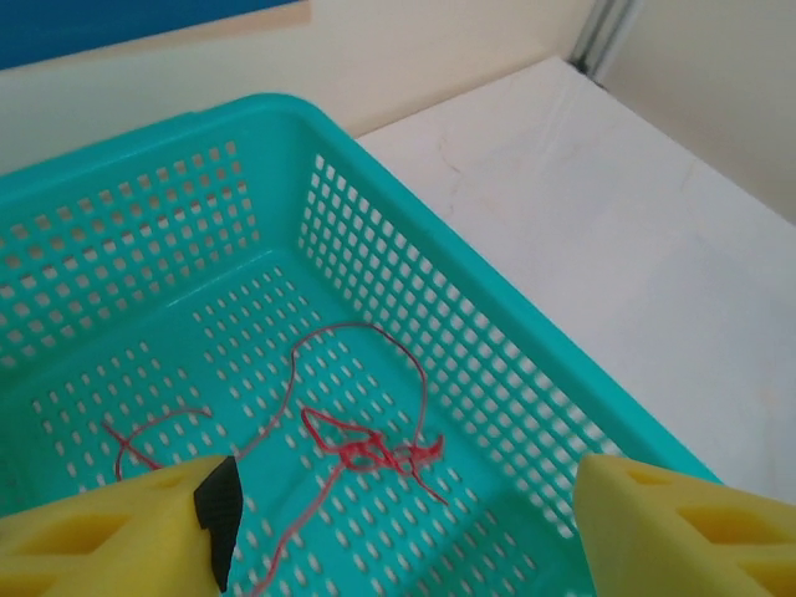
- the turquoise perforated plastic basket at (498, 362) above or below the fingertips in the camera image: above
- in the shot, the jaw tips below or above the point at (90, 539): above
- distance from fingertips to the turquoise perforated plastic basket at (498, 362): 170 mm
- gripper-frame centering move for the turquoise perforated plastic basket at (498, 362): 49 mm to the right, 69 mm down
